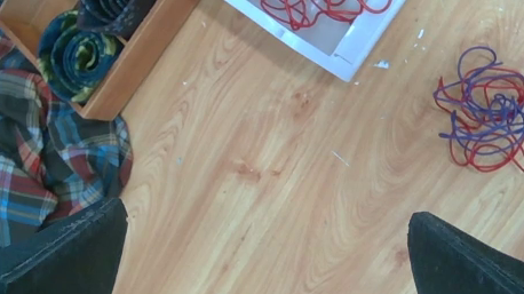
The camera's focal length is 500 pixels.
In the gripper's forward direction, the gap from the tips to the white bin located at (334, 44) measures 11 inches.
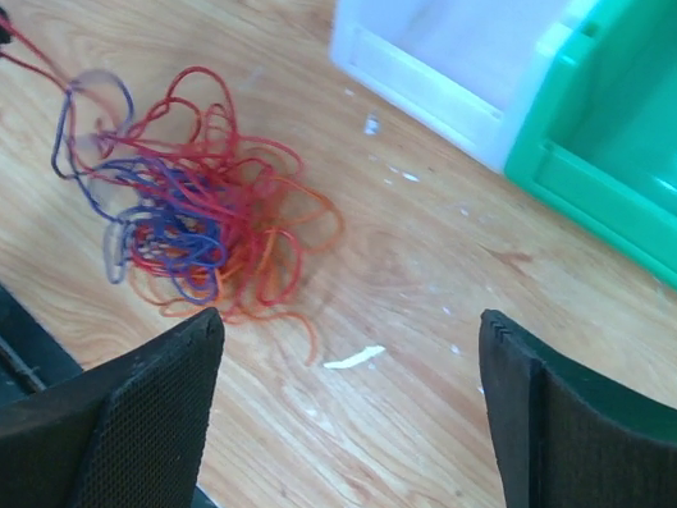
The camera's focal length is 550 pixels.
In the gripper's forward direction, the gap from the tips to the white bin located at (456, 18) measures 9 inches.
